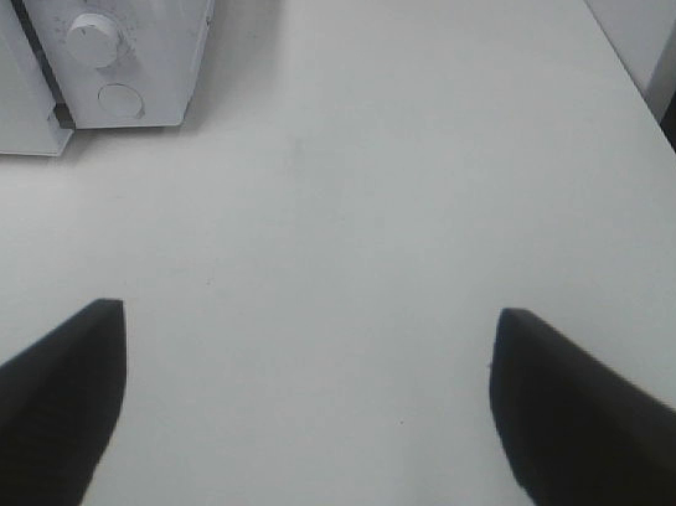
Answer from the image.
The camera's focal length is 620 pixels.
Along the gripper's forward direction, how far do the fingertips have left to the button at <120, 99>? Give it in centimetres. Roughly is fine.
Roughly 40 cm.

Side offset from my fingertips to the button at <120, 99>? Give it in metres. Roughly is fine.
0.15 m left.

